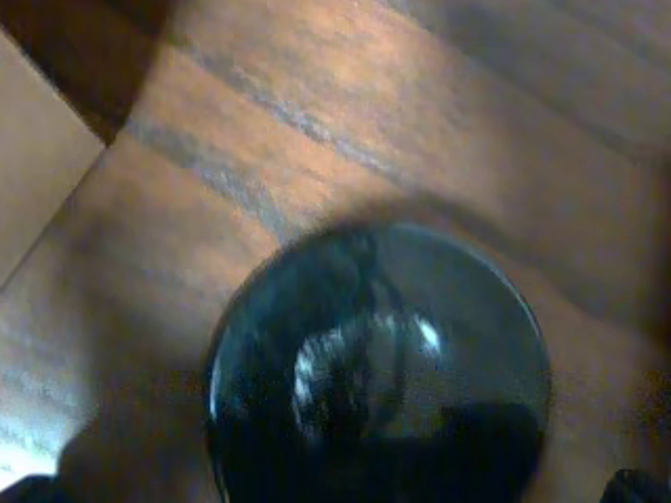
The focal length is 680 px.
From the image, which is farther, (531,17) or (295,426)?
(531,17)

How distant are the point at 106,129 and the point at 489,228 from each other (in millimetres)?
62

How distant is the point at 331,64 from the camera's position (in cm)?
11.0

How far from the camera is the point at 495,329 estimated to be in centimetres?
9.1

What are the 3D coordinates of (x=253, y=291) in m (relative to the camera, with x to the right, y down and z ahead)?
(-0.011, 0.005, 0.089)

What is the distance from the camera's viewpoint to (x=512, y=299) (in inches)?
3.62

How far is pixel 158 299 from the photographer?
103 millimetres

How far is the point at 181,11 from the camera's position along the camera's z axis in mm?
108

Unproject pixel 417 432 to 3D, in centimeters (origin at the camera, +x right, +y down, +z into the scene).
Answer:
(1.1, 2.4, 8.9)

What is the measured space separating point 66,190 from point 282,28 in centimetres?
4.2

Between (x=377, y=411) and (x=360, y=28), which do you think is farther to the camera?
(x=360, y=28)

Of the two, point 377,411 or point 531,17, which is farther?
point 531,17

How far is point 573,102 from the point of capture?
0.373 ft

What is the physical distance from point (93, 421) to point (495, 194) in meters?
0.071

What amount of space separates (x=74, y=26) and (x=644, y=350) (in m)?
0.104

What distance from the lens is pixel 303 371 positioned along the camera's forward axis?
87mm

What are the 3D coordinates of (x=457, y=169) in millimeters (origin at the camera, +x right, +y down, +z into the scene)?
(20, -13, 110)

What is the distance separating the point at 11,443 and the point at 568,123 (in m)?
0.100

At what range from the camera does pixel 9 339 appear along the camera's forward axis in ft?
0.328

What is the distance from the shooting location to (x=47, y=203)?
0.097 metres
